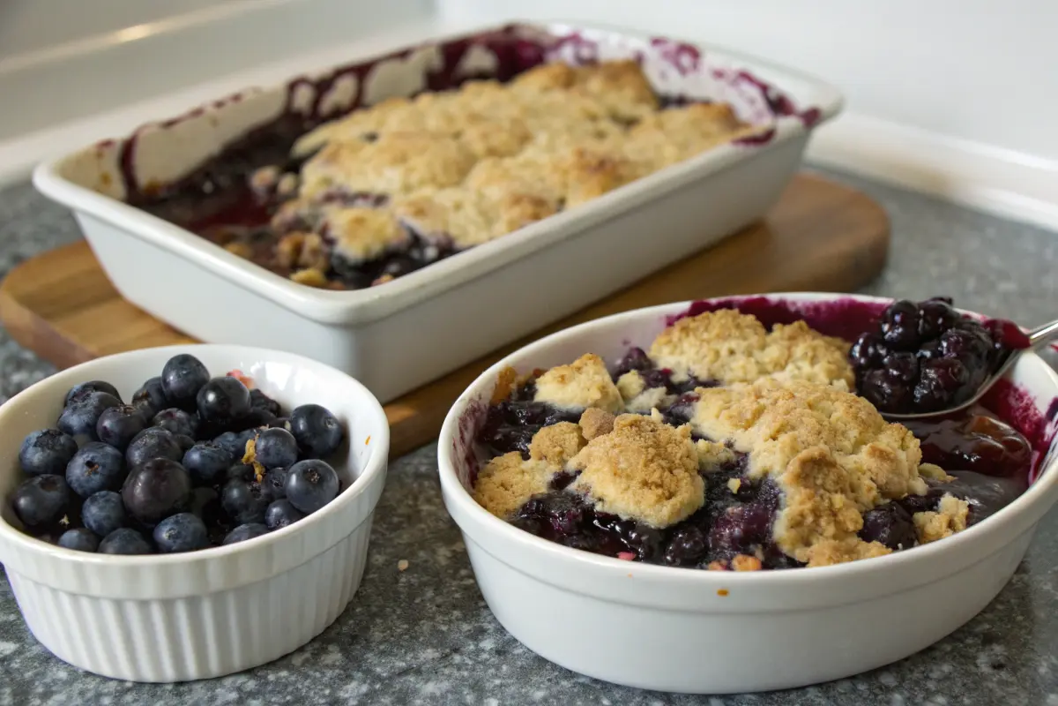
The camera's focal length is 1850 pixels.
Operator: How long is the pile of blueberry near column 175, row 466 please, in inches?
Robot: It measures roughly 3.3in.
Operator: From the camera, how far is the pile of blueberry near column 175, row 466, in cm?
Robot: About 46.9cm from the camera.
